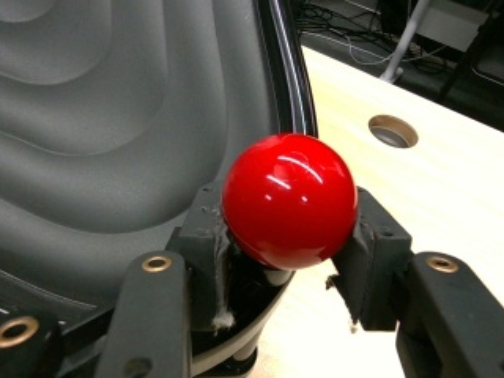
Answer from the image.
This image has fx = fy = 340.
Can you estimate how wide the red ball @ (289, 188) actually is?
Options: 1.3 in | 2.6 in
1.3 in
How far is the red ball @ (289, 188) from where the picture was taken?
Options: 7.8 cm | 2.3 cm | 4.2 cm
7.8 cm
